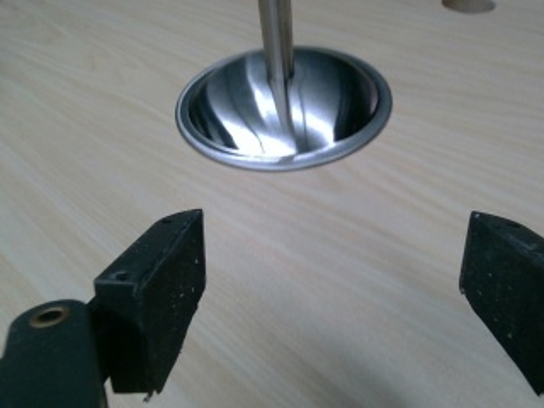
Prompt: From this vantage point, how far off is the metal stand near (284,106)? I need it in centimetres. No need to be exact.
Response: Around 24 cm.

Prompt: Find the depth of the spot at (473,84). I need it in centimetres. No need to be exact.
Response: Around 25 cm.

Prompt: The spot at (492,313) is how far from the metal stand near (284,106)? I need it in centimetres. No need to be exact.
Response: Around 19 cm.

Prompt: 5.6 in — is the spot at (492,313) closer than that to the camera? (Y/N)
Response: Y.

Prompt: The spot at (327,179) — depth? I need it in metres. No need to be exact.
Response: Around 0.20 m.

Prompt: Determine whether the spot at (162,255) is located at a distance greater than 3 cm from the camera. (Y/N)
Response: Y.

